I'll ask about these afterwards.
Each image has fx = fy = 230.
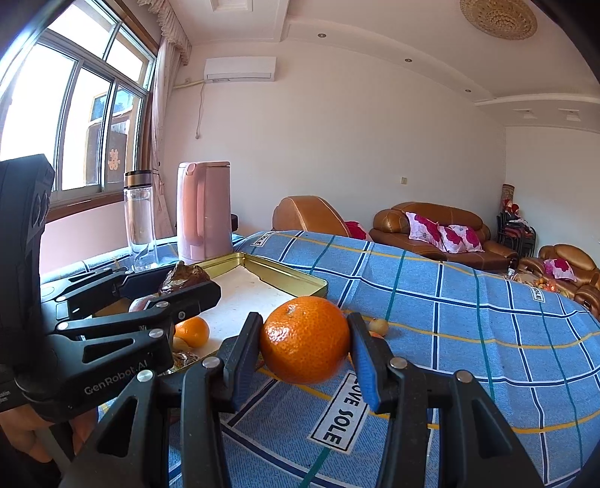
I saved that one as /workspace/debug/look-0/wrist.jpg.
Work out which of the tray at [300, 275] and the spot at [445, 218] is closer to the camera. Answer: tray at [300, 275]
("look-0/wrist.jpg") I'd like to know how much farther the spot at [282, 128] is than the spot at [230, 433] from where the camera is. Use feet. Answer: 6.9
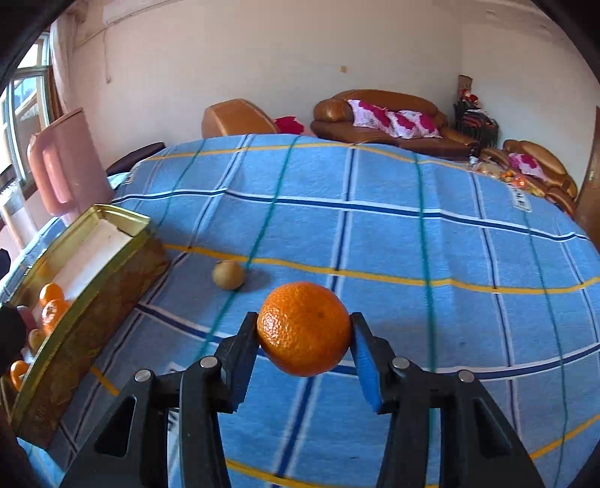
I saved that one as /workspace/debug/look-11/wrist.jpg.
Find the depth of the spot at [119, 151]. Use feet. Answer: 5.4
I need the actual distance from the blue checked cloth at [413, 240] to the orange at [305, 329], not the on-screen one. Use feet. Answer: 0.5
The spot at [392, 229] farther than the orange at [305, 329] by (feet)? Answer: 0.4
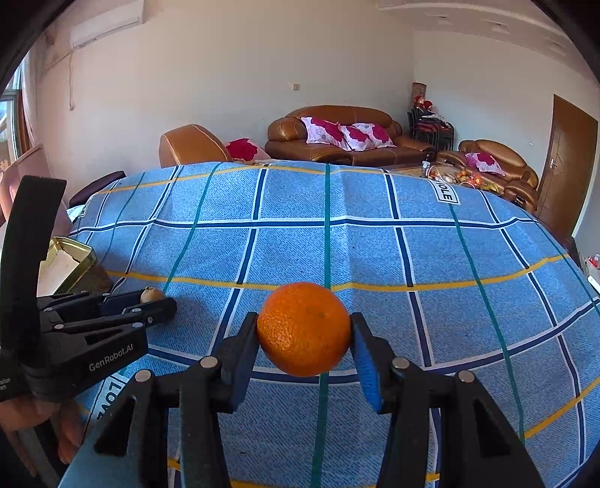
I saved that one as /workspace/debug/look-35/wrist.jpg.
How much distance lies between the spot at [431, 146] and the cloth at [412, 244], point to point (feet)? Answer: 10.9
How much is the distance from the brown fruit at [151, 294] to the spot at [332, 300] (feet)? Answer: 0.5
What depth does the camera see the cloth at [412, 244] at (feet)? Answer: 0.7
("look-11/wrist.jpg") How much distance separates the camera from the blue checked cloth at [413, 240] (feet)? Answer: 0.7
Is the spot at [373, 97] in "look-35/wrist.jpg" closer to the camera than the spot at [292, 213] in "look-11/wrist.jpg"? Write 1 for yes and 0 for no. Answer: 0
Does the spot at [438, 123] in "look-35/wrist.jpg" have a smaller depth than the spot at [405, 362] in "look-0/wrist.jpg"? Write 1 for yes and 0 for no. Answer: 0
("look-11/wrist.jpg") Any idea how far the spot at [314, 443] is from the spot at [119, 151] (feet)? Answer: 9.0
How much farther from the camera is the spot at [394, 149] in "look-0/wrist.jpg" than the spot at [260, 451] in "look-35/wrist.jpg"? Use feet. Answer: 7.9
